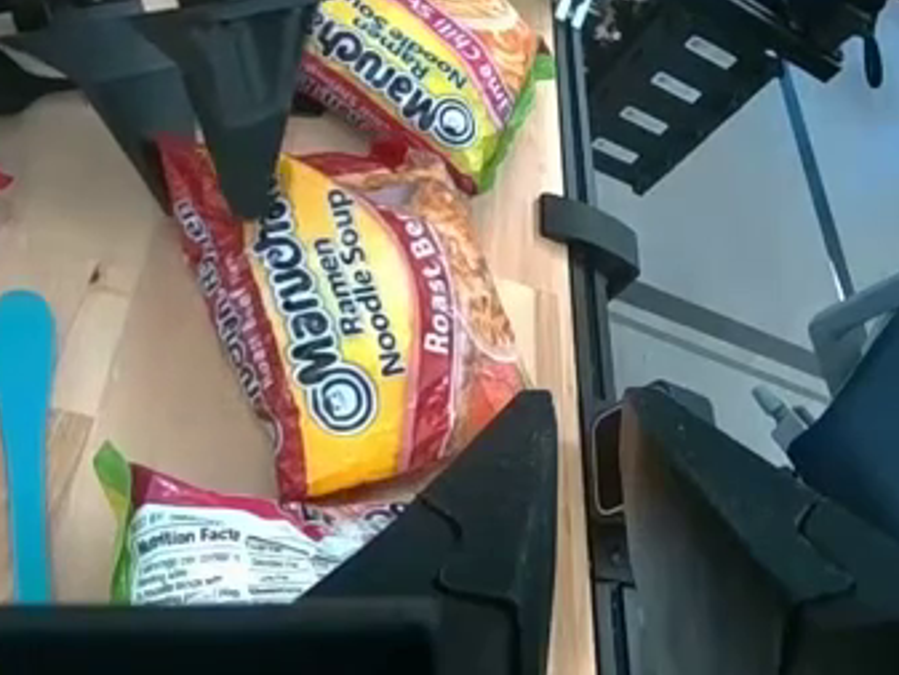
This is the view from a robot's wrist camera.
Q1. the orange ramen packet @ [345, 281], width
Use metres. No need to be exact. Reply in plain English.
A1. Approximately 0.10 metres.

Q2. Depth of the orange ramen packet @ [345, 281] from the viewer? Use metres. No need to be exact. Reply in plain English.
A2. About 0.29 metres from the camera.

